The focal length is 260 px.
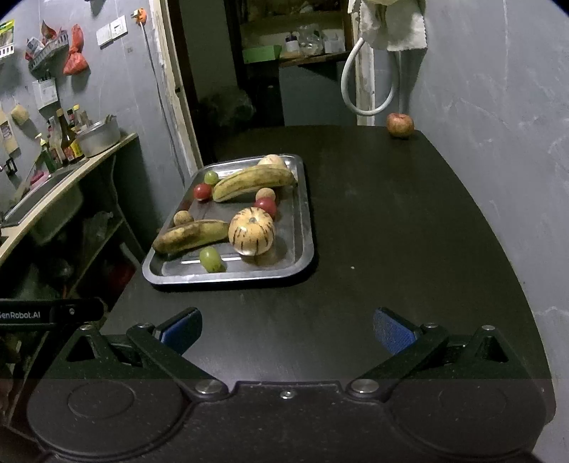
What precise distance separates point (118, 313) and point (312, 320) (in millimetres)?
225

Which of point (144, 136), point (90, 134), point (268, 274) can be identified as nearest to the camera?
point (268, 274)

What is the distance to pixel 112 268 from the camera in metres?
1.166

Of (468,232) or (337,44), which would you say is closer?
(468,232)

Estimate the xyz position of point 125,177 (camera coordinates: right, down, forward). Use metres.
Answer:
(-0.826, -0.339, 1.142)

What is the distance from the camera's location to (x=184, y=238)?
1.040 feet

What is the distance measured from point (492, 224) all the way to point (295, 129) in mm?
514

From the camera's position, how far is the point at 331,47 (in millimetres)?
1603

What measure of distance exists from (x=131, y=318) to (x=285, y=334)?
17.6 cm

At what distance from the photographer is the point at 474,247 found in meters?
0.281

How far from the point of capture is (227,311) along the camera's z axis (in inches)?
10.07

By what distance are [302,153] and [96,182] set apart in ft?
3.510

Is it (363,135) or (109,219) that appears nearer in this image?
(363,135)

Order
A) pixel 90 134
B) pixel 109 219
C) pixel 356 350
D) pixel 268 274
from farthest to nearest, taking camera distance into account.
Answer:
pixel 109 219 > pixel 90 134 > pixel 268 274 > pixel 356 350

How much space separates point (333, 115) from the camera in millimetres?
1224

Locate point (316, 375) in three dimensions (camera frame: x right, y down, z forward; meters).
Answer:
(0.023, 0.106, 0.197)

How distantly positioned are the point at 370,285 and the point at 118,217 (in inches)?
51.57

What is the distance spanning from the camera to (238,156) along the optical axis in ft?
1.813

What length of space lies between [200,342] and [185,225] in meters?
0.155

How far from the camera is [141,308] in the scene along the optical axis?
266 mm

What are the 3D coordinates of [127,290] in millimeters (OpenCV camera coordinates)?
(-203, 57, 290)

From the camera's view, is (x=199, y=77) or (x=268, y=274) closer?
(x=268, y=274)

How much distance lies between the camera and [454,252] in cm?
27.9
